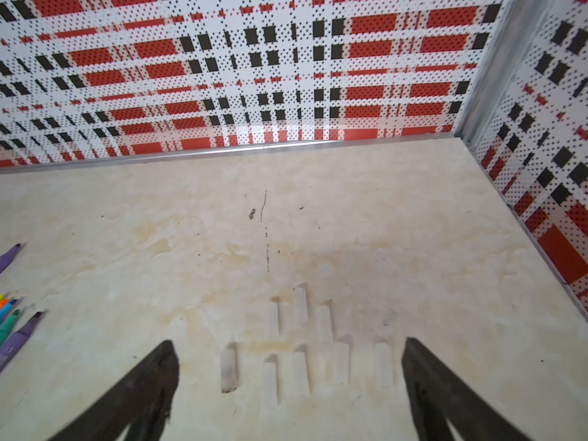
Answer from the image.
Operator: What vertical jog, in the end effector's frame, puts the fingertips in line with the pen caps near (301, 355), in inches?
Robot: Move 6.3 in down.
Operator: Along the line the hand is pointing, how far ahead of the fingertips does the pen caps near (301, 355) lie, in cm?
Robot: 11.7 cm in the pointing direction.
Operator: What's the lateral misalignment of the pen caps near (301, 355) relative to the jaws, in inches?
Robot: Something like 0.4 in right.
